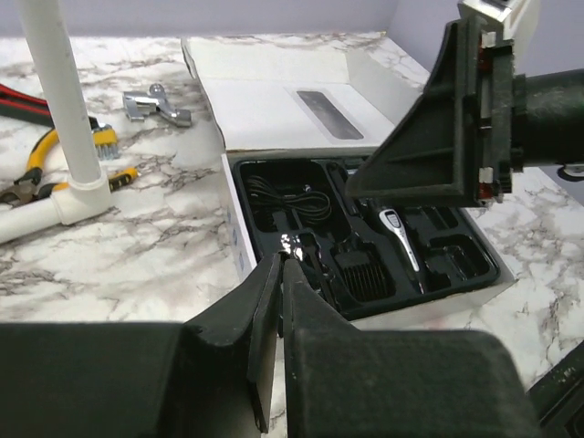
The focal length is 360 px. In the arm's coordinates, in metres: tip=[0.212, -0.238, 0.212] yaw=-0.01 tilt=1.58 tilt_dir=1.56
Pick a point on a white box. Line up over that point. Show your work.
White box: at (266, 120)
Where the gripper would land: (227, 396)
Gap right in the picture: about 0.006 m
Gap up in the picture: about 0.308 m
Picture right, in the arm's axes = (cos(yaw), sin(yaw)) = (cos(-0.01), sin(-0.01)) = (1.000, -0.010)
Picture up, in the arm's axes = (-sin(yaw), cos(yaw)) = (0.010, 1.000)
Move = gap right * picture right + gap up * picture up = 0.006 * (1.000, -0.010) + 0.308 * (0.010, 1.000) = (0.009, 0.308) m
Goal = tip + move = (0.212, -0.238) + (0.009, 0.308) = (0.221, 0.070) m
Length of the move = sqrt(0.009^2 + 0.308^2) = 0.308 m
Lined up before moving (within 0.02 m)? 0.308 >= 0.02, so no
